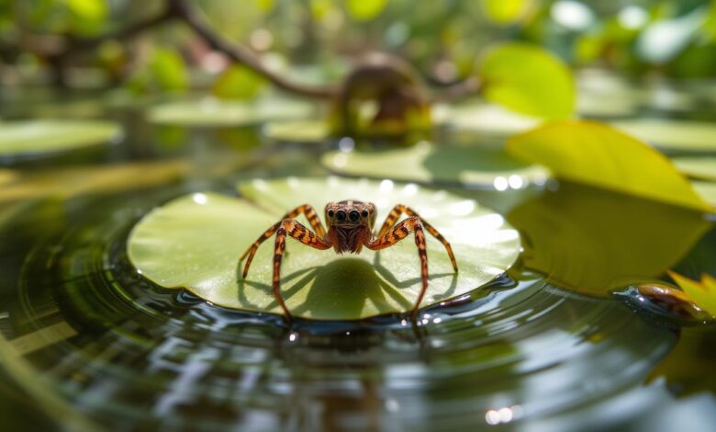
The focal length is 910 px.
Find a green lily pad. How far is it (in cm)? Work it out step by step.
Pixel: (307, 271)
Endpoints: (128, 246), (516, 252)
Size in the image = sqrt((516 - 128)^2 + (252 - 246)^2) = 388 px
Real size ≈ 5.3 cm
Depth = focal length * real size / size in the image = 910 * 5.3 / 388 = 12.4 cm
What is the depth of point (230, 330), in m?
0.107
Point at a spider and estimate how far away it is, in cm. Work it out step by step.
Pixel: (347, 236)
Endpoints: (253, 242), (439, 233)
Size in the image = sqrt((439 - 253)^2 + (242 - 233)^2) = 186 px
Real size ≈ 2.5 cm
Depth = focal length * real size / size in the image = 910 * 2.5 / 186 = 12.2 cm
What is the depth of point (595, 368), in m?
0.100
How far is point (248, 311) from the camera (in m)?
0.110
